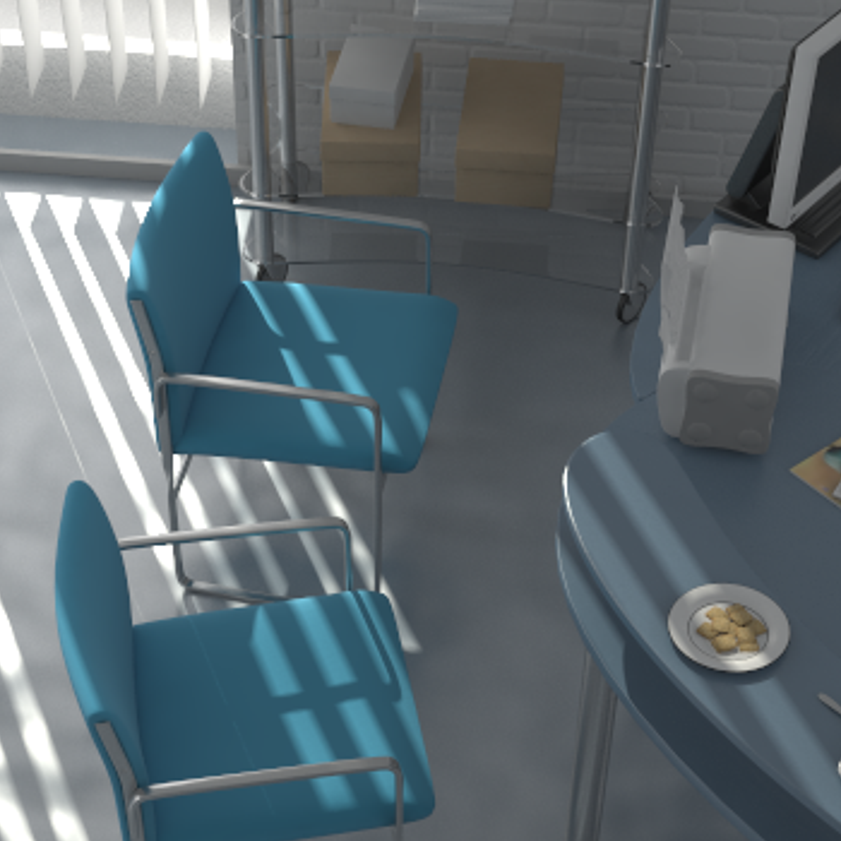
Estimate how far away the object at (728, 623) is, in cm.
281.5
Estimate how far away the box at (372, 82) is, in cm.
447.3
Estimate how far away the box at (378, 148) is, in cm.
455.5
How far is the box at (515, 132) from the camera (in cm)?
453.5
